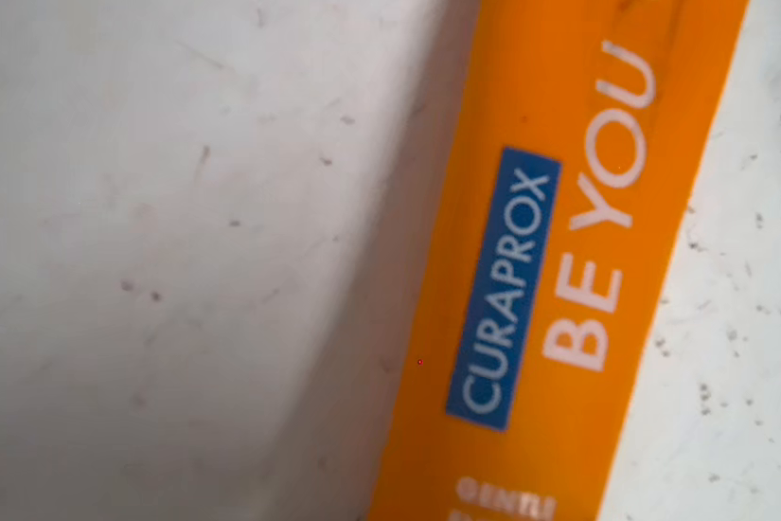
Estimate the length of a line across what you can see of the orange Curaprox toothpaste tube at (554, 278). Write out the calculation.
True size: about 3.4 cm
Endpoints: (429, 252), (657, 300)
Size in the image = sqrt((657 - 429)^2 + (300 - 252)^2) = 233 px
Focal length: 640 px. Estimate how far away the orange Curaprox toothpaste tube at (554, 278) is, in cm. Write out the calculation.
Distance = focal length * true size / size in the image = 640 * 3.4 / 233 = 9.3 cm
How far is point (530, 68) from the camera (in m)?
0.084
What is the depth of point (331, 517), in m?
0.096
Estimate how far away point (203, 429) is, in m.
0.089
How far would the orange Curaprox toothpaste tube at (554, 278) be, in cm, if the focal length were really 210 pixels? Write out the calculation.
Distance = focal length * true size / size in the image = 210 * 3.4 / 233 = 3.1 cm
